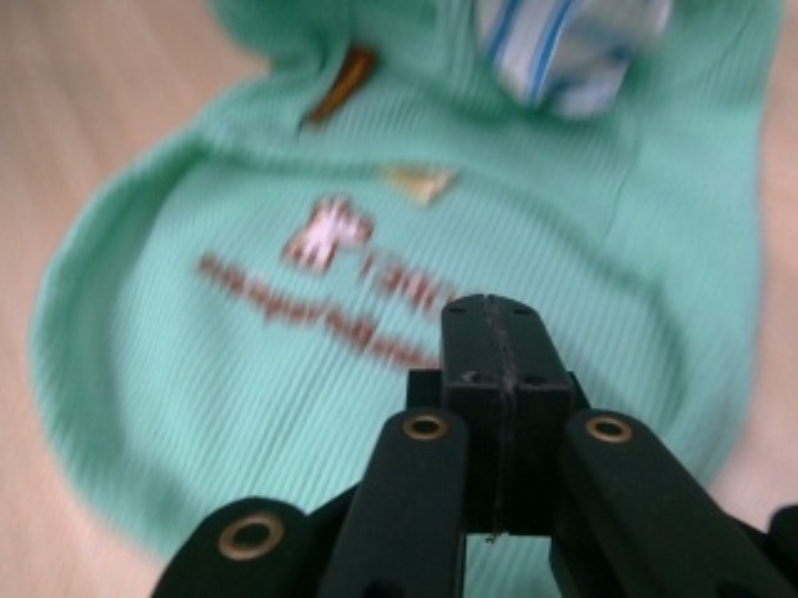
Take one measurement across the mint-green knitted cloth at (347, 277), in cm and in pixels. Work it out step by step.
True size ≈ 19.4 cm
Opposite edges: (46, 277), (759, 277)
Apparent size = 759 − 46 = 713 px
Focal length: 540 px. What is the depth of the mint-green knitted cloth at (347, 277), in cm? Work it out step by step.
Depth = focal length × true size / apparent size = 540 × 19.4 / 713 = 14.7 cm
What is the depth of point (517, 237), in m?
0.147
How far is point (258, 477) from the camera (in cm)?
12.5
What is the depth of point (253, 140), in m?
0.173
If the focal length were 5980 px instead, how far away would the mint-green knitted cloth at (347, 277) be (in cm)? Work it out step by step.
Depth = focal length × true size / apparent size = 5980 × 19.4 / 713 = 162.7 cm
